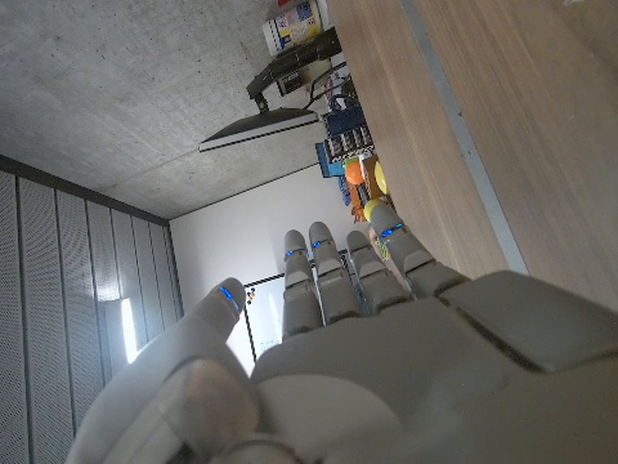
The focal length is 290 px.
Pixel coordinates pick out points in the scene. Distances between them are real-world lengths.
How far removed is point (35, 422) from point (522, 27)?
1786mm

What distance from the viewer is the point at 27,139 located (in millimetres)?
1216

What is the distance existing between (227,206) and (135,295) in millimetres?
1024

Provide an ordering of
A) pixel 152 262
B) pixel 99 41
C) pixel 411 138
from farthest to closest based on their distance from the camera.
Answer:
pixel 152 262, pixel 99 41, pixel 411 138

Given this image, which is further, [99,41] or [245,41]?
[245,41]

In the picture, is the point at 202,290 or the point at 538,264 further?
the point at 202,290

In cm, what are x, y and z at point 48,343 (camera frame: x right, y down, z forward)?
(-126.7, 49.7, 119.7)

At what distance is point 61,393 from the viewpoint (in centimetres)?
118.5

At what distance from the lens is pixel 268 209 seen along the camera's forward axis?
2448mm

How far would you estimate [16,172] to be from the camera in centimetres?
128.2

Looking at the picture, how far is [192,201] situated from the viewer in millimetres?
2378

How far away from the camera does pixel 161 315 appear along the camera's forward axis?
6.751ft

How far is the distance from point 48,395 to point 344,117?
164.9 cm

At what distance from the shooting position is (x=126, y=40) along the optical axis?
3.312ft

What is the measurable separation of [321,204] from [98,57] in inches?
66.66

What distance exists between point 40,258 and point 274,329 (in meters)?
1.42

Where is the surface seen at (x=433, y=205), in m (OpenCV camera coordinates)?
(0.123, -0.024, 0.314)

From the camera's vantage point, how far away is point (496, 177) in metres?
0.20

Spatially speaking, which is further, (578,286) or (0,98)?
(0,98)

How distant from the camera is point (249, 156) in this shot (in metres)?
2.03

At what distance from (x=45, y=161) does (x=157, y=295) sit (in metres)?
1.10

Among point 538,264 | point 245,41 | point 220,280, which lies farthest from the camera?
point 220,280

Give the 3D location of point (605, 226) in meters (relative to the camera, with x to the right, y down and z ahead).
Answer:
(0.118, -0.001, 0.135)
